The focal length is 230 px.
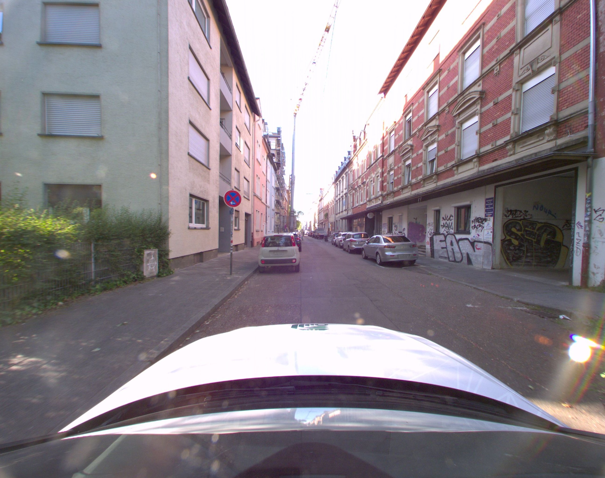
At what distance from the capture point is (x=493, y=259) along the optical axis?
8.92 meters

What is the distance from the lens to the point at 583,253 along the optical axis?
6108mm

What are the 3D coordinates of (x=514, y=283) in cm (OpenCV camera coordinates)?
(632, 137, 690)

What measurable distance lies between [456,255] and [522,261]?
7.89 ft

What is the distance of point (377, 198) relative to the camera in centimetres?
2235

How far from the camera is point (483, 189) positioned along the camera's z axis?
31.4 feet

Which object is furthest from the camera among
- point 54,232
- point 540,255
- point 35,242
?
point 540,255

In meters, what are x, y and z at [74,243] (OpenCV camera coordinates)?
(-4.49, 0.10, 4.37)

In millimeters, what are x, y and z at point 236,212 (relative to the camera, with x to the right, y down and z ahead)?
(-4884, -1746, 15687)

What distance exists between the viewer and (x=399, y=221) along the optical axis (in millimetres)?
17507

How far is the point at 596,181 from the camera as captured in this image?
5.93 m

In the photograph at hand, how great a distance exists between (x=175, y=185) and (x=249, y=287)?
4342 millimetres

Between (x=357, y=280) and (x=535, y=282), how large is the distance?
531 cm

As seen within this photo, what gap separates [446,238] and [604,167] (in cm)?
636

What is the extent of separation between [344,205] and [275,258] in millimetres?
31714

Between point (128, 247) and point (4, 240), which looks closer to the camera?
point (4, 240)

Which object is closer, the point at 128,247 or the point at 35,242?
the point at 35,242

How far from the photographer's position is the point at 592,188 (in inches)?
237

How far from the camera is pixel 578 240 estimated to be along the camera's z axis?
6.30 metres

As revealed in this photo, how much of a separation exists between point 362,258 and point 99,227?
12.2 m

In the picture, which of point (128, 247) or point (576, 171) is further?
point (576, 171)

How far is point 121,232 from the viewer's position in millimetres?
5601

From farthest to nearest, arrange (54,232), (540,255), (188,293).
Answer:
1. (540,255)
2. (188,293)
3. (54,232)
